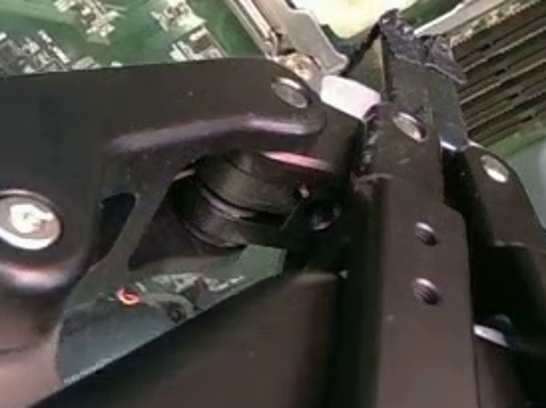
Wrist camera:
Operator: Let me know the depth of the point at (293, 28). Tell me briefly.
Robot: Estimated at 9.2 inches.
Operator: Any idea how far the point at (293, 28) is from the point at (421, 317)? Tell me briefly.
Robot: Somewhere around 6.6 inches.
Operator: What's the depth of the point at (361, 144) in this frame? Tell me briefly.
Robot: Around 4.6 inches.
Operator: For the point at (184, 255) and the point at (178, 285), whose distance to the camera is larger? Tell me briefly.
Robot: The point at (178, 285), by depth.
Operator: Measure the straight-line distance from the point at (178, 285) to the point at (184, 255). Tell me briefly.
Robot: roughly 7.9 inches
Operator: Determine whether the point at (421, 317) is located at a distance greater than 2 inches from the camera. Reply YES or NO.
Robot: YES
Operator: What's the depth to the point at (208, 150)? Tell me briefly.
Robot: I'd say 3.9 inches.
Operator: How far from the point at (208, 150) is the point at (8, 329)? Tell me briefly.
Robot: approx 1.4 inches
